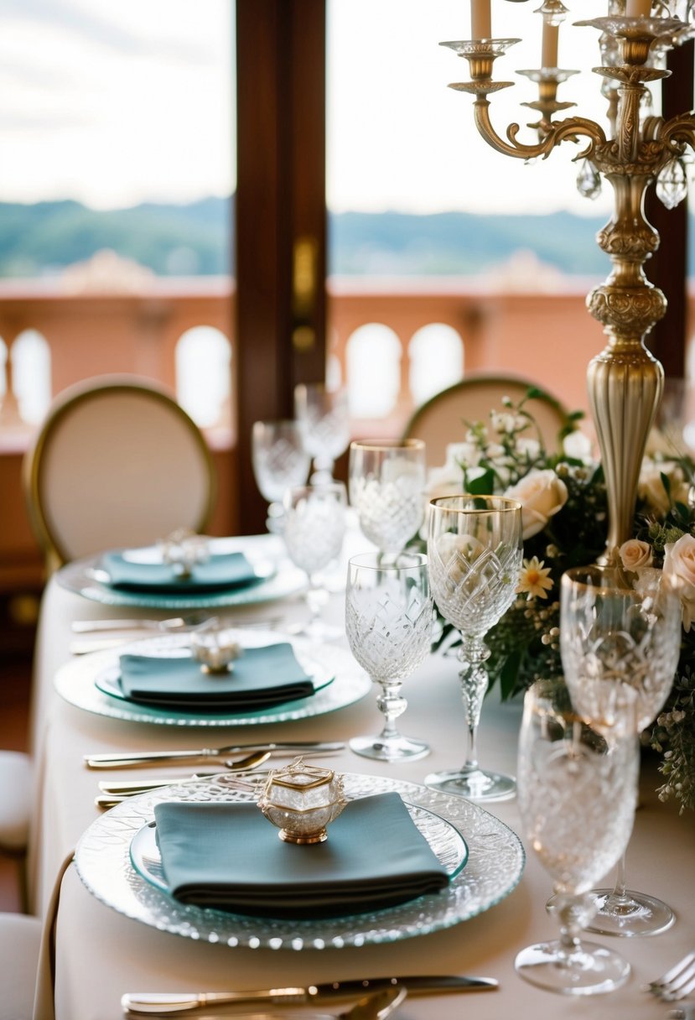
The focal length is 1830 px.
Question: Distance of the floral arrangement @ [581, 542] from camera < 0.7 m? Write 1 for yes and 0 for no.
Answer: 0

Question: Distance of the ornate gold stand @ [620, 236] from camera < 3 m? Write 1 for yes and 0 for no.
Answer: 1

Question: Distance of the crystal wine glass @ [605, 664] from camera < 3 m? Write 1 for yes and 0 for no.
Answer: 1

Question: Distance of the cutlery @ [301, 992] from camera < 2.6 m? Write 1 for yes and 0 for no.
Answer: 1

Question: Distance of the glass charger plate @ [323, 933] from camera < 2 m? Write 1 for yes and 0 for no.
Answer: 1

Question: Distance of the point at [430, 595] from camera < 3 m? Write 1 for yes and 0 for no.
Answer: 1

